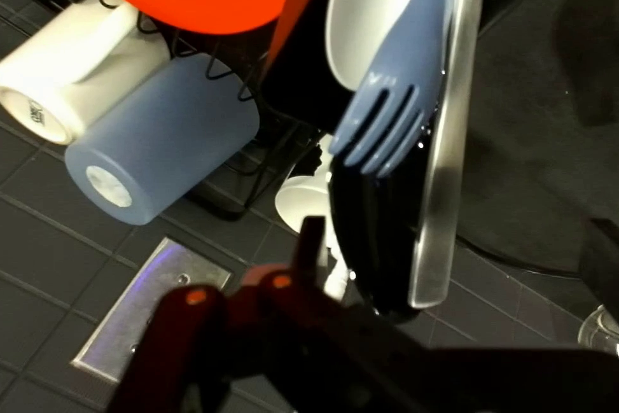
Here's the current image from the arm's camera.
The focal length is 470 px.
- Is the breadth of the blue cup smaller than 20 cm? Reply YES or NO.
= YES
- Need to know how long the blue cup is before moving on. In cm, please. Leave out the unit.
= 13.7
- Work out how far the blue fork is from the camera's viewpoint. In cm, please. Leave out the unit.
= 14.5
